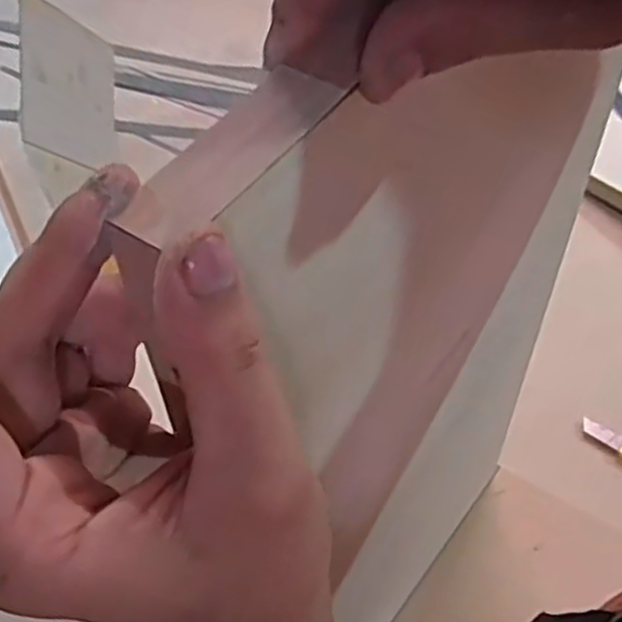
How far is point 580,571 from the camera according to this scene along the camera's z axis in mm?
709

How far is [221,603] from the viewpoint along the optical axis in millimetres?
188

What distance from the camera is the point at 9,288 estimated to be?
0.610 ft

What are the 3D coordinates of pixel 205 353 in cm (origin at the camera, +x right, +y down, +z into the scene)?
(-2.4, 1.0, 17.3)

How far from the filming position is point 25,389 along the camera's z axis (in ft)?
0.614

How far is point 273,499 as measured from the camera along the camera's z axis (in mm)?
180

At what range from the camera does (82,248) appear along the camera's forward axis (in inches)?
7.27

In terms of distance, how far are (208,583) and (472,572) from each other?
584mm

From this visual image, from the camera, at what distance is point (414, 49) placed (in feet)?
0.682

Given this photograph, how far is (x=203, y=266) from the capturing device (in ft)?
0.571

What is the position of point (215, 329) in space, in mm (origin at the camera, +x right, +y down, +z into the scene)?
(-22, 5, 174)

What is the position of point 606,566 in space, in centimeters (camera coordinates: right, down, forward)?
(27.9, 24.3, 71.0)

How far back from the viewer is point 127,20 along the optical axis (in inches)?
52.94
